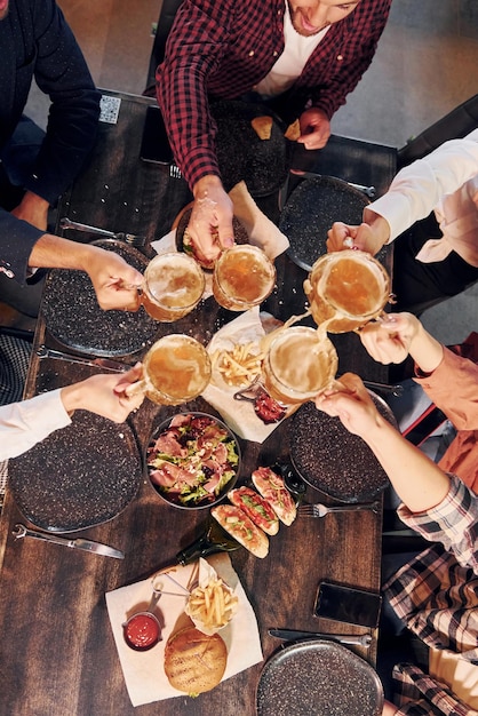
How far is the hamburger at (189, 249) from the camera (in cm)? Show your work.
Opposite edges: (191, 203), (247, 243)
True size across the line of sight ~ 22.3 cm
Size in the image = sqrt((247 - 191)**2 + (243 - 203)**2) = 69 px
Focal length ~ 650 px
Distance from the camera = focal length * true size / size in the image = 650 * 22.3 / 69 = 210.1 cm
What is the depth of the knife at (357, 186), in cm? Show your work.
Opposite edges: (291, 169), (375, 195)
True size across the line of sight ~ 31.6 cm
Size in the image = sqrt((375 - 291)**2 + (195 - 169)**2) = 88 px
Distance from the camera = focal length * true size / size in the image = 650 * 31.6 / 88 = 233.4 cm
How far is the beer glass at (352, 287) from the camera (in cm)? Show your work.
Opposite edges: (304, 291), (390, 291)
True size across the line of sight ~ 23.9 cm
Size in the image = 390 - 304 = 86 px
Distance from the camera = focal length * true size / size in the image = 650 * 23.9 / 86 = 180.6 cm
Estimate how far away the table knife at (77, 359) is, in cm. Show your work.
Opposite edges: (37, 351), (131, 368)
True size across the line of sight ~ 29.6 cm
Size in the image = sqrt((131 - 37)**2 + (368 - 351)**2) = 96 px
Distance from the camera = focal length * true size / size in the image = 650 * 29.6 / 96 = 200.4 cm
